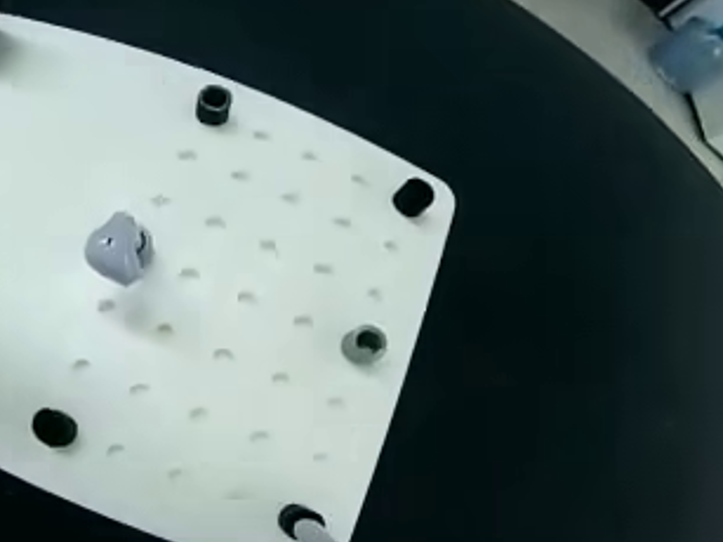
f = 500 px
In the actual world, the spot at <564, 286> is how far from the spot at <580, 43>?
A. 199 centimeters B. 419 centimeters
A.
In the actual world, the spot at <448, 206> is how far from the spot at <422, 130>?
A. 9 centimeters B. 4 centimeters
B.
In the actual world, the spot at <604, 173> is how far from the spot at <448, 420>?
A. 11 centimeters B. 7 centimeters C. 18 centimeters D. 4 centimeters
C.
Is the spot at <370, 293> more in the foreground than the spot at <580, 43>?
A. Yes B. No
A.
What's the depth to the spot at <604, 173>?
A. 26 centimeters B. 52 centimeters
A.
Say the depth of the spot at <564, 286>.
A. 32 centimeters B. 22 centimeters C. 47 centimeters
B.
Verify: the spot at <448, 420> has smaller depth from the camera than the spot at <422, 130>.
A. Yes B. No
A.
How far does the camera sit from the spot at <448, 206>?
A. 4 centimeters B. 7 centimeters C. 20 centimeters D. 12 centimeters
C.
